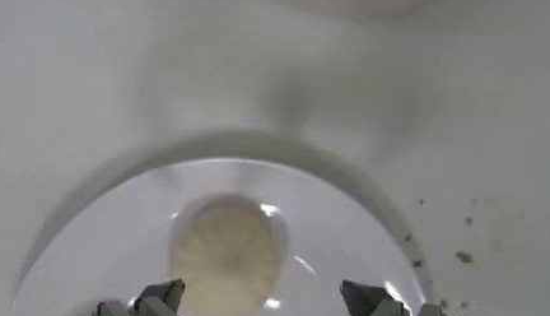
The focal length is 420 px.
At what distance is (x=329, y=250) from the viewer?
12.67 inches

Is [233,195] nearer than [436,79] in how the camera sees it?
Yes

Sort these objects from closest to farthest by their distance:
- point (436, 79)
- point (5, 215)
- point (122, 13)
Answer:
point (5, 215) < point (122, 13) < point (436, 79)

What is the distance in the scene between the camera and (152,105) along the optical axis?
31.8 centimetres

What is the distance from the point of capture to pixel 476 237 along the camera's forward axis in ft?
1.150

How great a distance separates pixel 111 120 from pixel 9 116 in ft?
0.245

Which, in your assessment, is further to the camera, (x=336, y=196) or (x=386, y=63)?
(x=386, y=63)

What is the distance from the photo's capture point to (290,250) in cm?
31.9

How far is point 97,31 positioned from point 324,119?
188 millimetres

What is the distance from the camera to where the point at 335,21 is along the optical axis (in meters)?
0.349

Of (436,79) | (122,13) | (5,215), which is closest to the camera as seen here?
(5,215)

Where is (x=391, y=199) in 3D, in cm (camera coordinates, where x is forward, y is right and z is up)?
(34.2, 9.3, -3.4)

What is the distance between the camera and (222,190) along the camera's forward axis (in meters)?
0.309

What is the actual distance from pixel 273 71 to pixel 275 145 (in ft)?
0.192

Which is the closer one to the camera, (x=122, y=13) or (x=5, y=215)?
(x=5, y=215)

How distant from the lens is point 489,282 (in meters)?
0.348

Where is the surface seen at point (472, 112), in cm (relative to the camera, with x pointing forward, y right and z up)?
(36.1, 16.3, 3.6)

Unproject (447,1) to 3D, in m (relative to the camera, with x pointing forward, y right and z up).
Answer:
(0.367, 0.142, 0.129)

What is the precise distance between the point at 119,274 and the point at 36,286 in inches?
2.22

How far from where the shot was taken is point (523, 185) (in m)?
0.362

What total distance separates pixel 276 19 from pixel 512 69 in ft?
0.668

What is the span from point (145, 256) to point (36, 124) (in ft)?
0.423

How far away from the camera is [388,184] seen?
343 millimetres
